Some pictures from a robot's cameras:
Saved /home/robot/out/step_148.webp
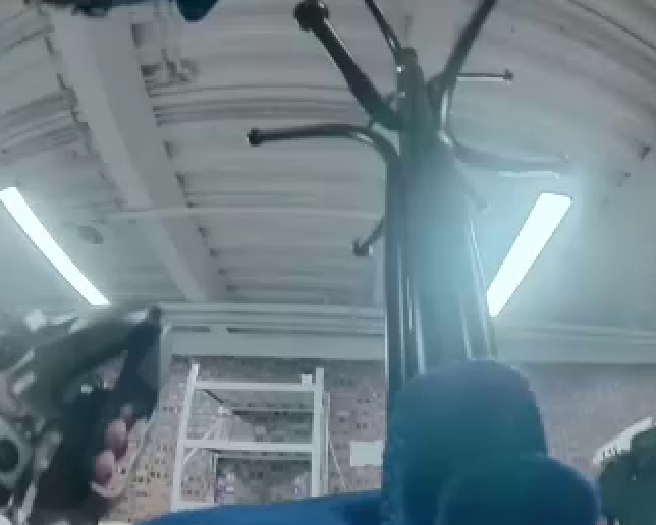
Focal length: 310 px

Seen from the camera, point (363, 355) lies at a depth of 2.9m.
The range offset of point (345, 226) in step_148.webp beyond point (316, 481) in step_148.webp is 0.9m.
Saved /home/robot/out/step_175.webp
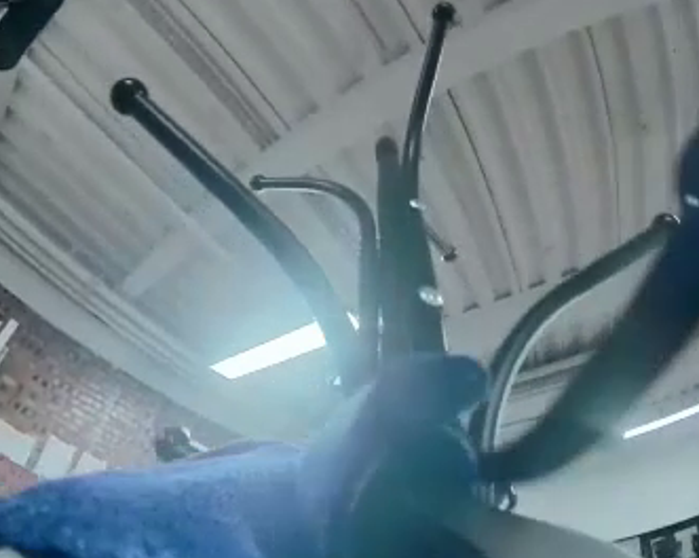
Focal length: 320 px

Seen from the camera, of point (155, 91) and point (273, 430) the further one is point (273, 430).
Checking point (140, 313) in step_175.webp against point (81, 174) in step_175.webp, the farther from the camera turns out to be point (140, 313) in step_175.webp.
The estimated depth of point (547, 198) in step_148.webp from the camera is 1.3m.
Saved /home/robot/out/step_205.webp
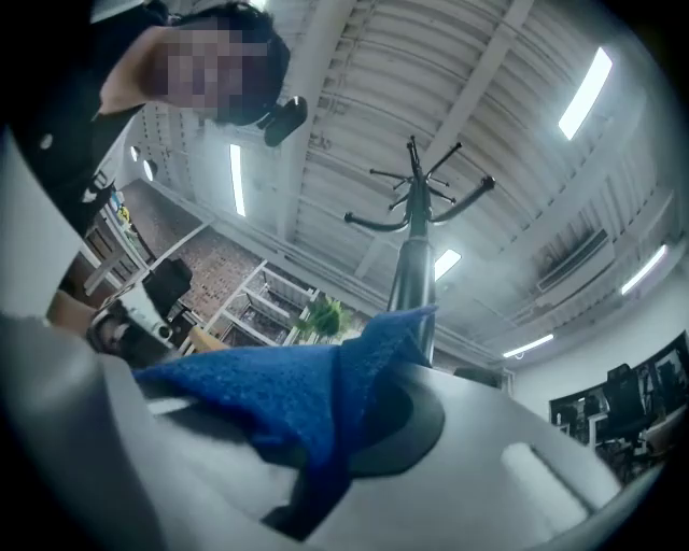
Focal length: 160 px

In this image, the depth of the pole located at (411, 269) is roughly 0.2m.
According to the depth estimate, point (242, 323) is 1.8m from the camera.
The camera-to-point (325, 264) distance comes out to 3.0m.
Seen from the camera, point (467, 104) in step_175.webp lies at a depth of 1.5m.
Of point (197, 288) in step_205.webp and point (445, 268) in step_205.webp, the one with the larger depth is point (197, 288) in step_205.webp.
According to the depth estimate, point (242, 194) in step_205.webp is 2.2m from the camera.
